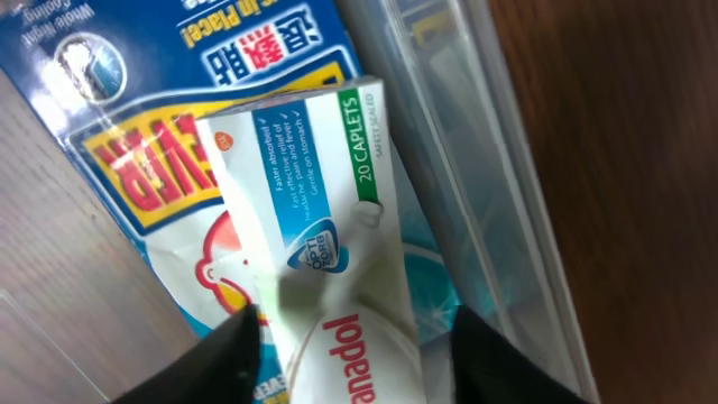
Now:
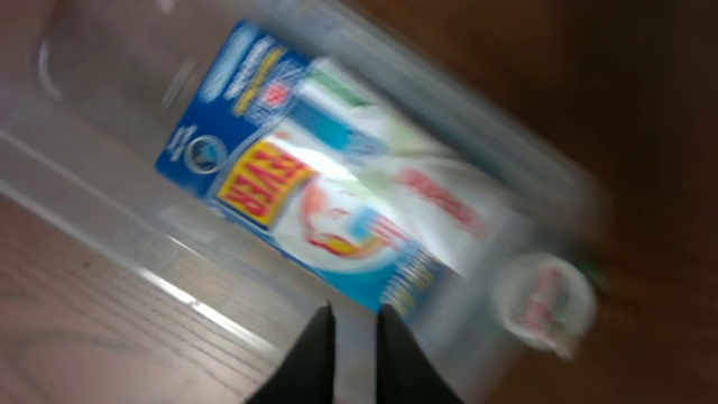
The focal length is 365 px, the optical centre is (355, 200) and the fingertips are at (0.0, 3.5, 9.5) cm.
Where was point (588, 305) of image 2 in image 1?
out of view
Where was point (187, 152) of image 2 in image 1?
[58, 43]
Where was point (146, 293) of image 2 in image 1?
out of view
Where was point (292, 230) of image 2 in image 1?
[179, 246]
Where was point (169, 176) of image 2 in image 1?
[6, 53]
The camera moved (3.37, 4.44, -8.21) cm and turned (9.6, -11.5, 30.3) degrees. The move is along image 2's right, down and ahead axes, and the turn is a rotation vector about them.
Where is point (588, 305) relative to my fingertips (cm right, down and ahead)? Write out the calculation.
Same point in image 1: out of view, so can't triangulate
Estimated depth ≈ 23.3 cm
Right of the camera ≈ 15.0 cm
Down from the camera ≈ 6.8 cm
Offset = (right, down, depth) - fingertips = (15.0, 6.8, 23.3) - (0.0, 3.5, 9.5) = (15.0, 3.3, 13.8) cm
Would closing now pinch that exact spot? no
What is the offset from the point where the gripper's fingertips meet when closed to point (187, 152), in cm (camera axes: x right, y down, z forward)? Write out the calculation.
Same point in image 1: (58, 43)
Lens distortion: small
Without the rotation = (58, 43) rotated by (-9.6, 11.5, -30.3) degrees = (149, 250)
Parallax in y = 250 - 152 = 98 px
Pixels from centre = 250 - 200 = 50 px
Depth = (focal length * move down - pixels from centre * move ahead) / parallax = (365 * 4.44 - 50 * (-8.21)) / 98 = (1620.6 - (-410.5)) / 98 = 2031.1 / 98 = 20.7 cm
Right of the camera = (x - centre x) * depth / focal length = (187 - 355) * 20.7 / 365 = -9.5 cm
Down from the camera = (y - centre y) * depth / focal length = (152 - 200) * 20.7 / 365 = -2.7 cm
Offset = (right, down, depth) - fingertips = (-9.5, -2.7, 20.7) - (0.0, 3.5, 9.5) = (-9.5, -6.2, 11.2) cm
Would closing now pinch that exact spot? no
